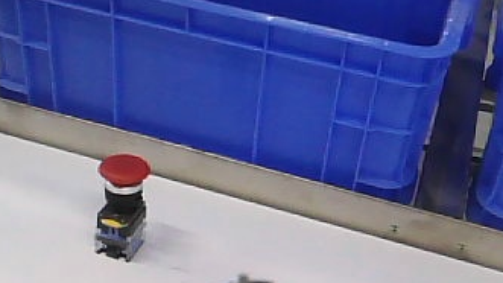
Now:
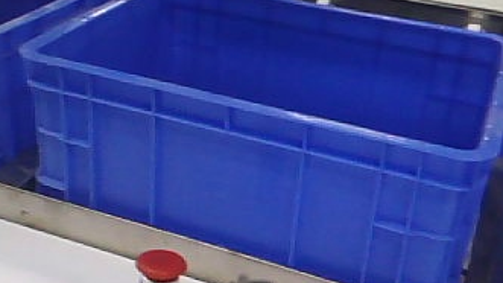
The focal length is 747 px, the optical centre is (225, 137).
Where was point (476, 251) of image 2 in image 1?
[434, 138]
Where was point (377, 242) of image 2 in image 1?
[337, 138]
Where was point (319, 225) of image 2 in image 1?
[281, 123]
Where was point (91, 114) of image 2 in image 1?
[49, 16]
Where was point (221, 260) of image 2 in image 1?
[185, 159]
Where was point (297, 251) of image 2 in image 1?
[260, 148]
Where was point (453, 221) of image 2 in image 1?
[411, 116]
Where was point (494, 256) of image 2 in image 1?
[453, 145]
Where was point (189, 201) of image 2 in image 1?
[152, 102]
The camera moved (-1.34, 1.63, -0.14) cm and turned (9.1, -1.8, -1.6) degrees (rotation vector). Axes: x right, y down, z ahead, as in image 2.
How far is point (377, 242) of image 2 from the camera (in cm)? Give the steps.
Match in image 1: (337, 138)
Lens distortion: small
Corrected for the turn = (337, 138) rotated by (-9.1, 1.8, 1.6) degrees = (361, 262)
Shift in y = 262 - 242 = 20 px
Pixels from centre = 262 - 137 = 125 px
Depth = (focal length * move down - pixels from centre * move ahead) / shift = (747 * 1.63 - 125 * (-0.14)) / 20 = (1217.61 - (-17.5)) / 20 = 1235.11 / 20 = 61.8 cm
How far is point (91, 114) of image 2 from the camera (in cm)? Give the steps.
Match in image 1: (49, 16)
Lens distortion: small
Corrected for the turn = (49, 16) rotated by (-9.1, 1.8, 1.6) degrees = (78, 132)
Shift in y = 132 - 114 = 18 px
Pixels from centre = 132 - 137 = -5 px
Depth = (focal length * move down - pixels from centre * move ahead) / shift = (747 * 1.63 - (-5) * (-0.14)) / 18 = (1217.61 - 0.7) / 18 = 1216.91 / 18 = 67.6 cm
